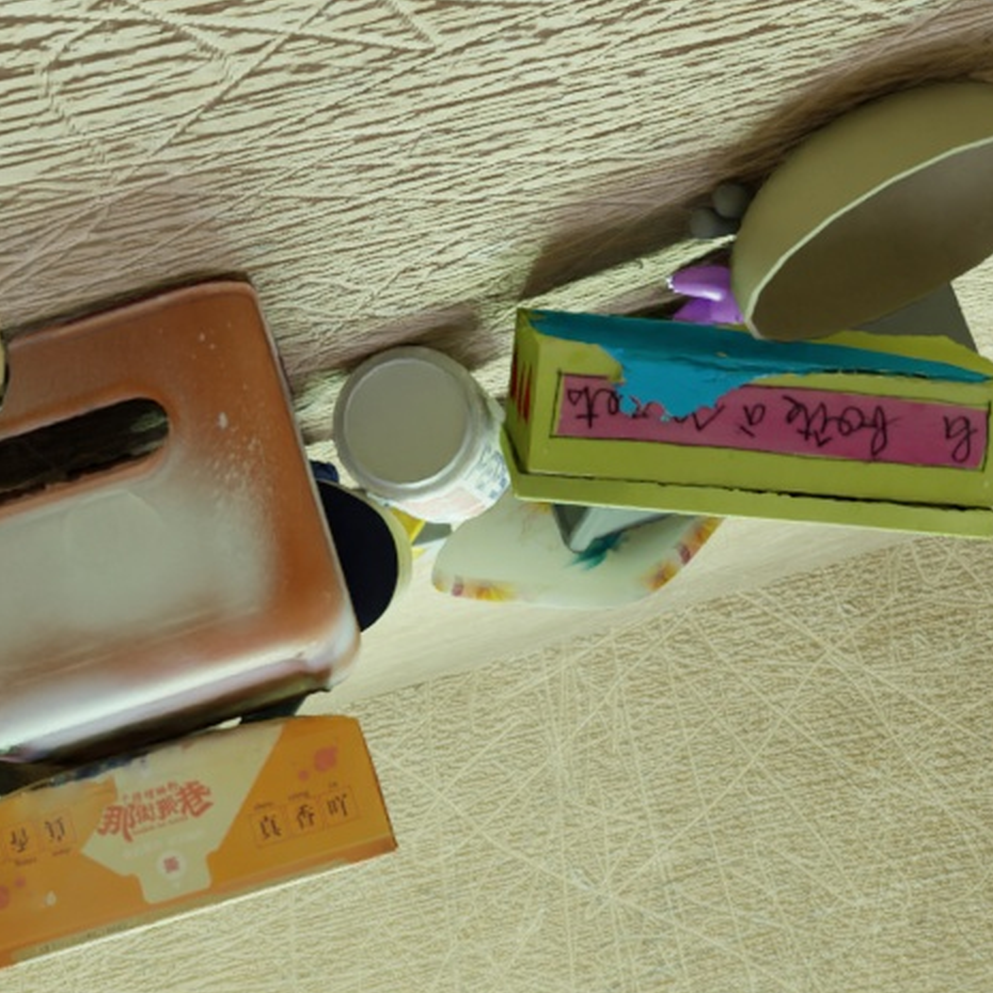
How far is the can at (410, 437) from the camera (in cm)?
102.5
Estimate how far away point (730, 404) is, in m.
1.089
